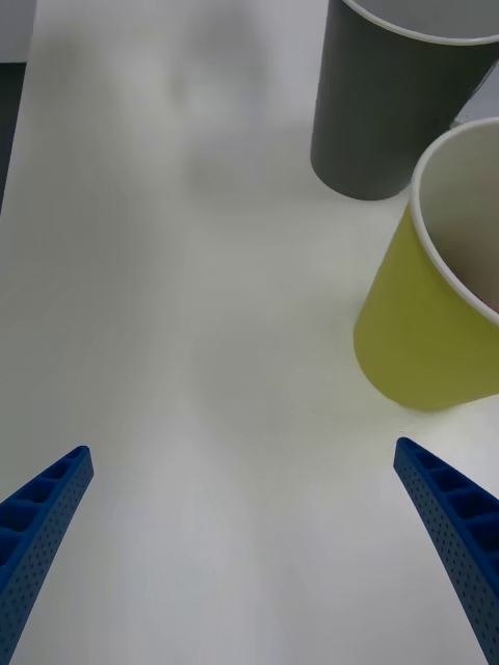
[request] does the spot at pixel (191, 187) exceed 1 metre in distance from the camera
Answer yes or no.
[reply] No.
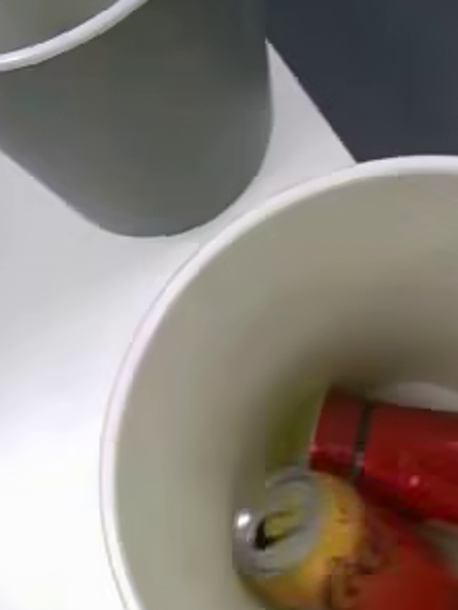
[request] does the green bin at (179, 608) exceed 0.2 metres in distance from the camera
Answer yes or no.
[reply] Yes.
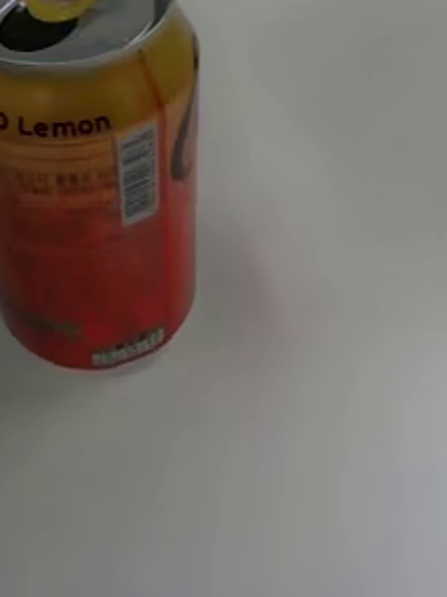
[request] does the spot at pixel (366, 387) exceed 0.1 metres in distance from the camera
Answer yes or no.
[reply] Yes.
